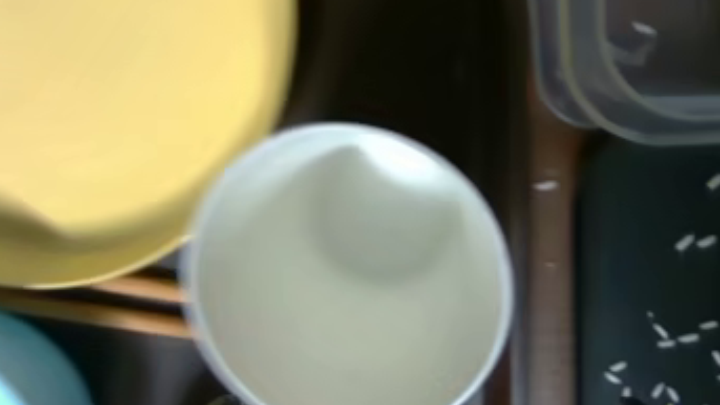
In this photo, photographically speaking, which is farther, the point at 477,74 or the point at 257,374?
the point at 477,74

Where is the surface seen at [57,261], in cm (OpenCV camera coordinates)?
(-10.5, 2.1, 25.0)

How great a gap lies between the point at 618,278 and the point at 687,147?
51 millimetres

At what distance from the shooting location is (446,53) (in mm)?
228

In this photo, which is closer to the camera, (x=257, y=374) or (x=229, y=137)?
(x=257, y=374)

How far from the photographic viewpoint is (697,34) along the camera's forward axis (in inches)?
8.23

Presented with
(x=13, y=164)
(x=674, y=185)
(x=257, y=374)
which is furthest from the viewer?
(x=13, y=164)

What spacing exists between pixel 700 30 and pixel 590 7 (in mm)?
106

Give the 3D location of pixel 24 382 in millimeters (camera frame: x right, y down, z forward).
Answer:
(-108, 59, 229)

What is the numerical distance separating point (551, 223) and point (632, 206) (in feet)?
0.10

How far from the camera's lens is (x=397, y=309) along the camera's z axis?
0.22 m

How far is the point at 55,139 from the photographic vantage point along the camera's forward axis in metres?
0.25

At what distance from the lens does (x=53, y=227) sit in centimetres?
25.5

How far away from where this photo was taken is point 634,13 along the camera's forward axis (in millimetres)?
212

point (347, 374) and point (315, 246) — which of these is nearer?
point (347, 374)

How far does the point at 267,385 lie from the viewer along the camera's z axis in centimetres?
17.3

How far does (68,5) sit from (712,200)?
23.0cm

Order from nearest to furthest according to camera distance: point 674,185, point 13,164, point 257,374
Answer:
point 257,374
point 674,185
point 13,164

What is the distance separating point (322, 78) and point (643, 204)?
0.12 metres

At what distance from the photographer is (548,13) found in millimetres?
219

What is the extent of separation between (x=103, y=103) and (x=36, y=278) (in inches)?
2.53

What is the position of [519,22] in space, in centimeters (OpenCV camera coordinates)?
(5.3, -6.0, 22.2)

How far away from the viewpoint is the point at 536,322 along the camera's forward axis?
0.785 feet
